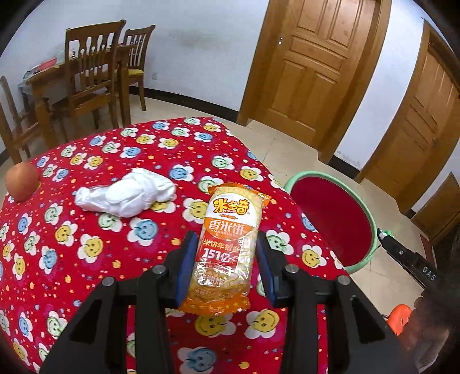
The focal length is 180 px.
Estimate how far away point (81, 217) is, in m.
0.171
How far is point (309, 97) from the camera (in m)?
1.380
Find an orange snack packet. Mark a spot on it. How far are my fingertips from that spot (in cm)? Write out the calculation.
Where the fingertips would meet: pixel (227, 236), depth: about 13.1 cm
Orange snack packet: pixel (219, 286), depth: about 9.2 cm
Ahead = object depth - fingertip depth = 9.2 - 13.1 = -3.9 cm
Right of the fingertips: about -0.5 cm
Down from the fingertips: about 2.1 cm
Straight-line distance = sqrt(ahead^2 + right^2 + down^2) = sqrt((-3.9)^2 + (-0.5)^2 + 2.1^2) = 4.5 cm
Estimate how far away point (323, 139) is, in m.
1.562
